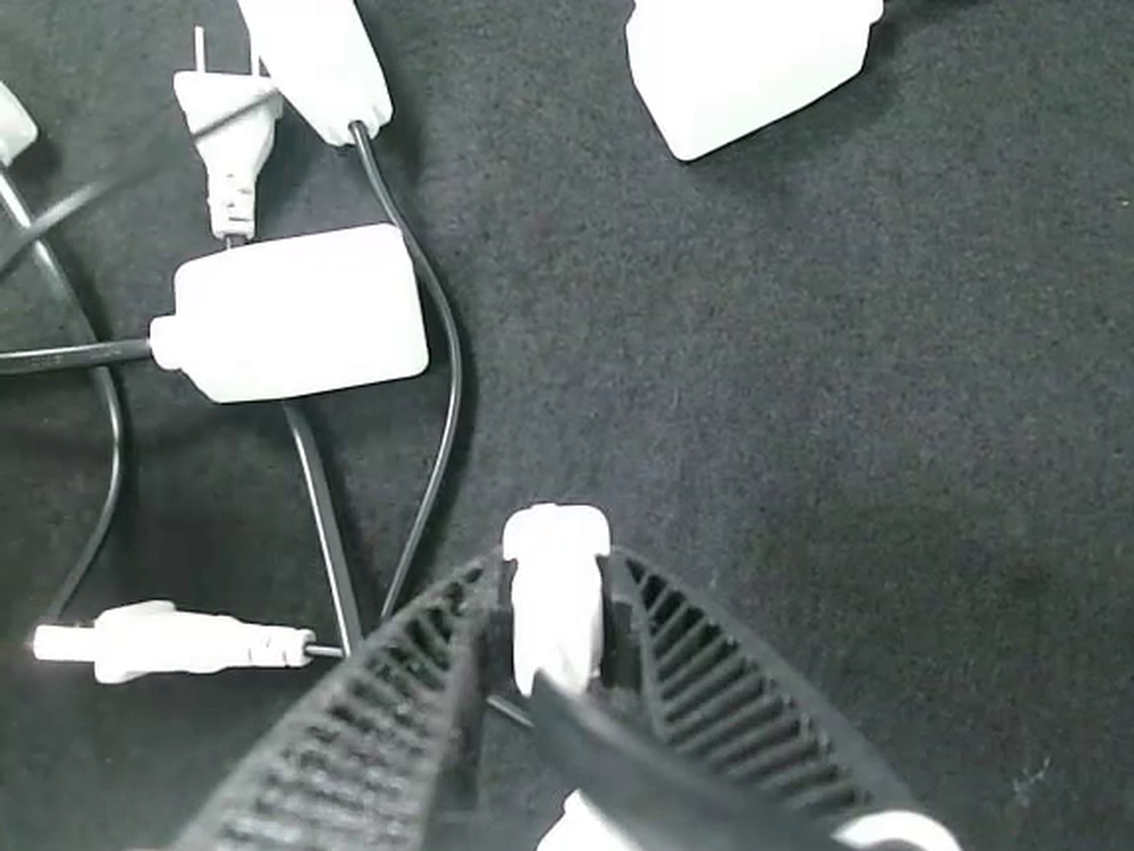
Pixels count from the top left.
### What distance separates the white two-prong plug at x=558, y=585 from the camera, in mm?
123 mm

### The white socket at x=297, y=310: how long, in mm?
56 mm

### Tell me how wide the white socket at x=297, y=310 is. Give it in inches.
1.3 in

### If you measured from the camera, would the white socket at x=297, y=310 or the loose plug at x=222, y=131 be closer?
the white socket

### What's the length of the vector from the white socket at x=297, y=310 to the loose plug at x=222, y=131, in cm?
6.3 cm

